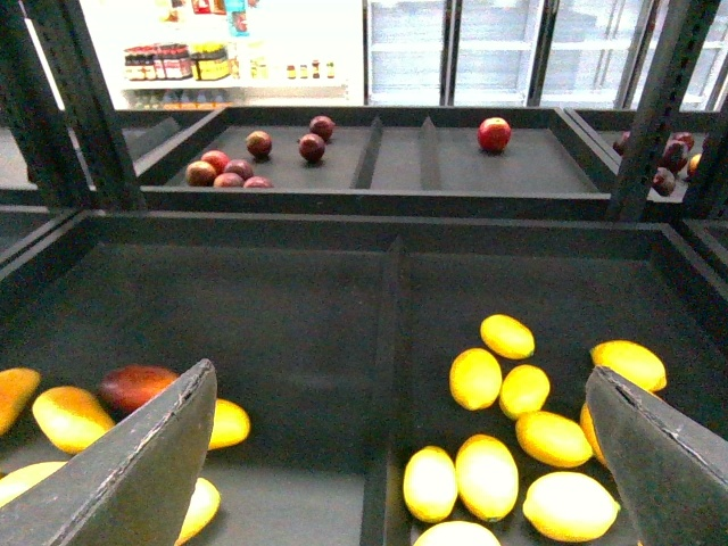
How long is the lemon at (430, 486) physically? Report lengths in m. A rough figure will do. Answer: Probably 0.08m.
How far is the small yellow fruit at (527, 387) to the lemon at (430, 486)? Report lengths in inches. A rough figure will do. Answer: About 8in.
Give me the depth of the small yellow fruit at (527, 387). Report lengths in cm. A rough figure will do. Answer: The small yellow fruit at (527, 387) sits about 58cm away.
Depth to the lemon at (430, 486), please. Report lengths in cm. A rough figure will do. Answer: Approximately 47cm.
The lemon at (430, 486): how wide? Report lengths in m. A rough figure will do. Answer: I'd put it at 0.06m.
